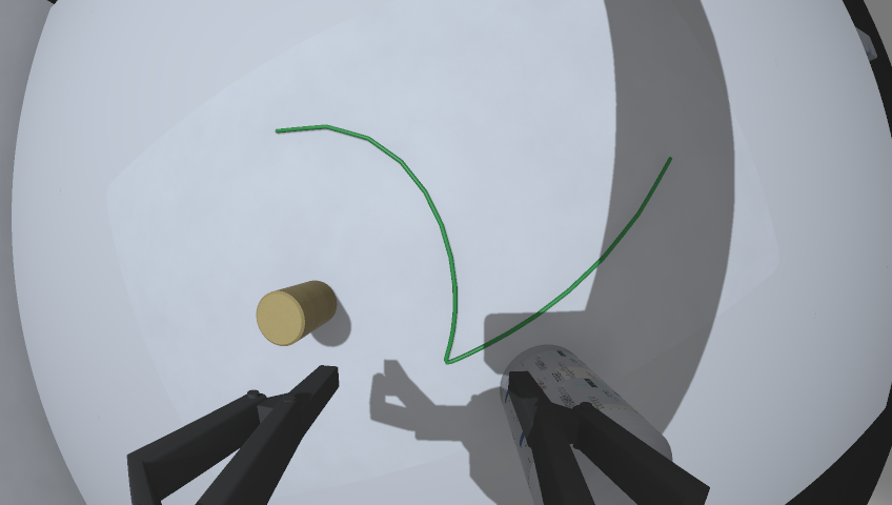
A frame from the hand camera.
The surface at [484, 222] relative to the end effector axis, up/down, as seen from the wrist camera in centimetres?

7 centimeters up in the tool frame.

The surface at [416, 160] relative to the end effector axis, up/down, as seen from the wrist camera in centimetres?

12 centimeters up in the tool frame.

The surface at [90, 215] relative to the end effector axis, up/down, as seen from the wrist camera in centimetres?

9 centimeters up in the tool frame.

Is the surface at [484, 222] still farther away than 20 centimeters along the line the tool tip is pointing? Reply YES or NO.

NO.

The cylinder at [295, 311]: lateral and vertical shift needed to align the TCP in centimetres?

It needs 7 centimeters to the left and 3 centimeters up.

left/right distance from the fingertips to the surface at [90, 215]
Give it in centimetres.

For the surface at [90, 215]: 36 centimeters to the left.

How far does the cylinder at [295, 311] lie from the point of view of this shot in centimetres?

Looks like 17 centimeters.

